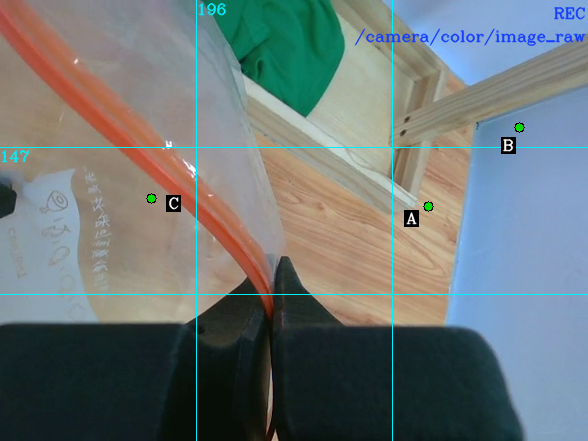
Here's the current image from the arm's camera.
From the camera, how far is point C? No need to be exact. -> 34 centimetres
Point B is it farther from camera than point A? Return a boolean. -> True
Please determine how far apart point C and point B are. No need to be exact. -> 62 centimetres
